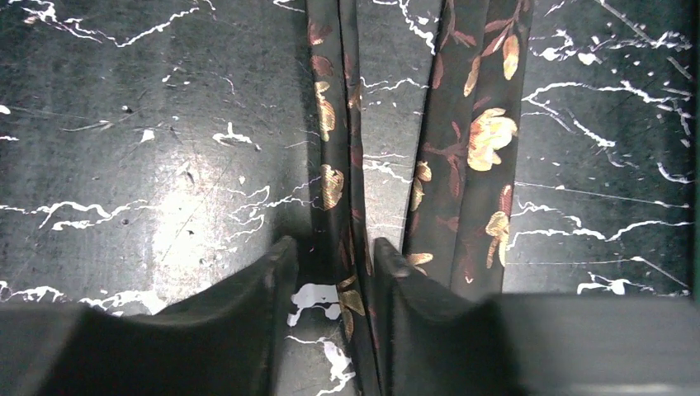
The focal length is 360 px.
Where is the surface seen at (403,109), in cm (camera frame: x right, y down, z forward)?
(2.5, -4.4, 17.0)

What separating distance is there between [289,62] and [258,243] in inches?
3.26

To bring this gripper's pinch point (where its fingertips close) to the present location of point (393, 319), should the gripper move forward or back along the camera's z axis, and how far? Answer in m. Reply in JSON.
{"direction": "back", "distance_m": 0.068}

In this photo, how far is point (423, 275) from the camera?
3.93 inches

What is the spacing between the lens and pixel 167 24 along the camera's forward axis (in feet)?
0.498

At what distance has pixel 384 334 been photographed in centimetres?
9.9

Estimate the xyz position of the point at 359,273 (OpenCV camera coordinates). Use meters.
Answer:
(0.004, 0.033, 0.164)

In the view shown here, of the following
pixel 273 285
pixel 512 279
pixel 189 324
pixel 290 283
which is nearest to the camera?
pixel 189 324

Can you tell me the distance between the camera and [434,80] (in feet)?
0.564

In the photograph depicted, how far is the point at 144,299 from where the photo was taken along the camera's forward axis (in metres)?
0.153

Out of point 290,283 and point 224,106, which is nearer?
point 290,283

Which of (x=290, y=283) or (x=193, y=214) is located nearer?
(x=290, y=283)

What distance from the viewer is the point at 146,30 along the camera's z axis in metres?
0.150

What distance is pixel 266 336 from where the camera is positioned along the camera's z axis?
93 millimetres

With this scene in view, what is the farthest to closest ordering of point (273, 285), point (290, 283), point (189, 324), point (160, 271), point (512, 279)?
point (512, 279) → point (160, 271) → point (290, 283) → point (273, 285) → point (189, 324)

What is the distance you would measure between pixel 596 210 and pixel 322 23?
170mm

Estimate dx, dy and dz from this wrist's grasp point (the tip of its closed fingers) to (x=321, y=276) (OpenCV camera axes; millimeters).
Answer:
(-6, 17, 17)

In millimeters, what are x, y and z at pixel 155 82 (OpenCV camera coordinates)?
(-83, -51, 152)

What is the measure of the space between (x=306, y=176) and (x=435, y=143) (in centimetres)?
6.3

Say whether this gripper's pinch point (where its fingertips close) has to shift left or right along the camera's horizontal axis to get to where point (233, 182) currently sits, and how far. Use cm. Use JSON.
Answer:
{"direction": "left", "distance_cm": 4.4}

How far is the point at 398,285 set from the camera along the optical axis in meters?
0.091

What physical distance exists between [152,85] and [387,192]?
0.113 m

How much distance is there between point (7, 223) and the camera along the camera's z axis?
14.4 centimetres

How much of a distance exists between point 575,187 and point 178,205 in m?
0.196

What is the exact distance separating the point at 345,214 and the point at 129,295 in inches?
3.91

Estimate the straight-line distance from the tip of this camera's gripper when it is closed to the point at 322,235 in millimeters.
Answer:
17

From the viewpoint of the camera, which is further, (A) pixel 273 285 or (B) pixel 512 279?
(B) pixel 512 279
